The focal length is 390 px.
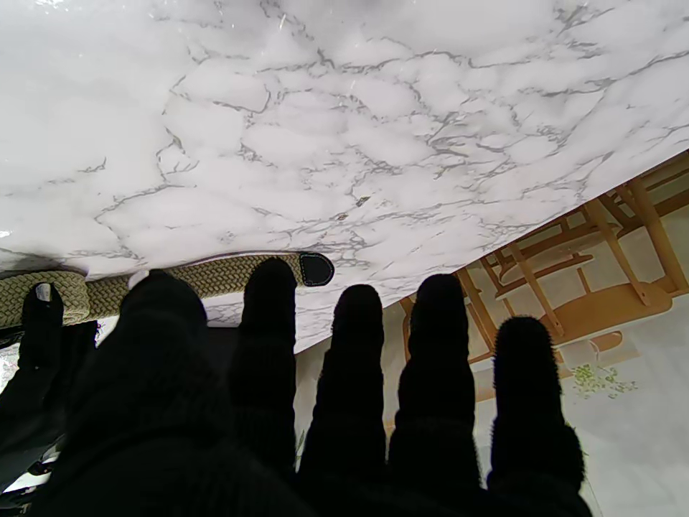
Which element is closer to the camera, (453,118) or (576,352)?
(453,118)

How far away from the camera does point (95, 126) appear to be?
18.7cm

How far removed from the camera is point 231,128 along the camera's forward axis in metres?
0.212

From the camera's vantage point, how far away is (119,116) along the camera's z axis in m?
0.186

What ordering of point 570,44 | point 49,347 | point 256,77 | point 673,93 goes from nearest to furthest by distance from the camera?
point 256,77 < point 570,44 < point 49,347 < point 673,93

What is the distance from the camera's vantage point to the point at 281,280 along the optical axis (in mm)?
128

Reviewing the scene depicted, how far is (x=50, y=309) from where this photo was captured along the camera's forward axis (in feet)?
0.883

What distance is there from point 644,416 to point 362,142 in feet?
1.796

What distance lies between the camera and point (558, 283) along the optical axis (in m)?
0.630

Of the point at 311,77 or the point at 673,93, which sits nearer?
the point at 311,77

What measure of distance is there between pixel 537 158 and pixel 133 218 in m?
0.315

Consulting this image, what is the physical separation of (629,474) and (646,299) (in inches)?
9.43

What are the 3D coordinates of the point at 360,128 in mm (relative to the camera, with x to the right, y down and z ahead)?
(10, -78, 241)

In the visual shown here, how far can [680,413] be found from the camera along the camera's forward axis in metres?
0.497

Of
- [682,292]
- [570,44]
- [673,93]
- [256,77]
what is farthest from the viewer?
[682,292]

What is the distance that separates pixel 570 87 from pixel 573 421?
0.491 m

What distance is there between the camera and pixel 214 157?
8.99 inches

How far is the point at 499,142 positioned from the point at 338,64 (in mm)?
154

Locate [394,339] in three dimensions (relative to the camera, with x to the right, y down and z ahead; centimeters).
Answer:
(9.8, 16.2, 77.2)

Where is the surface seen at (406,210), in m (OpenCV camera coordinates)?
(0.055, -0.043, 0.353)

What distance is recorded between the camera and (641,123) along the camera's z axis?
32.5 cm

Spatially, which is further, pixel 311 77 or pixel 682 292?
pixel 682 292

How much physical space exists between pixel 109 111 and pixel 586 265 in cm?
65.6
